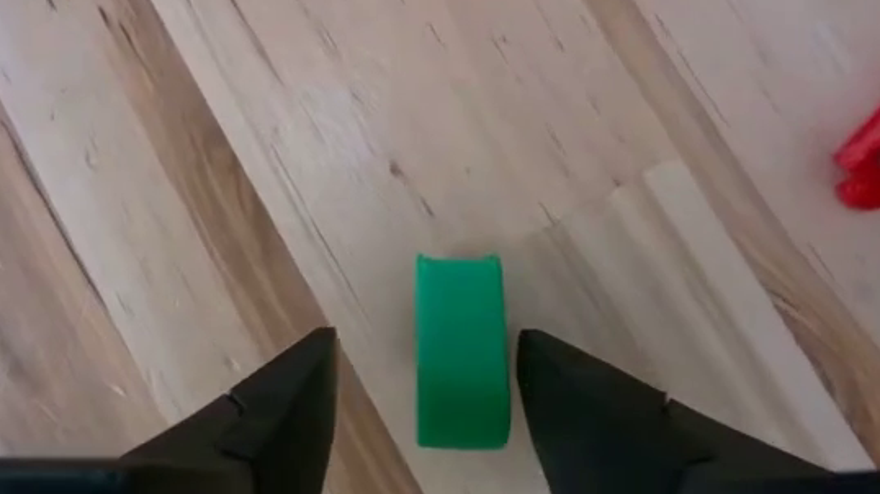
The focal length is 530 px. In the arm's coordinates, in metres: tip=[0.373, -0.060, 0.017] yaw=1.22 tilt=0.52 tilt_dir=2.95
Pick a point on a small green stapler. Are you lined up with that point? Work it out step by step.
Small green stapler: at (462, 352)
Spot straight below the gripper: (431, 363)
Gap right in the picture ≈ 0.007 m
Gap up in the picture ≈ 0.002 m
Picture right, in the arm's axes = (cos(yaw), sin(yaw)) = (cos(1.22), sin(1.22)) = (0.344, 0.939)
Picture up, in the arm's axes = (-sin(yaw), cos(yaw)) = (-0.939, 0.344)
Move = gap right × picture right + gap up × picture up = 0.007 × (0.344, 0.939) + 0.002 × (-0.939, 0.344) = (0.001, 0.007) m
Target = tip + move = (0.373, -0.060) + (0.001, 0.007) = (0.374, -0.053) m
Length of the move = √(0.001² + 0.007²) = 0.007 m
Lined up (within 0.02 m)? 0.007 < 0.02, so yes
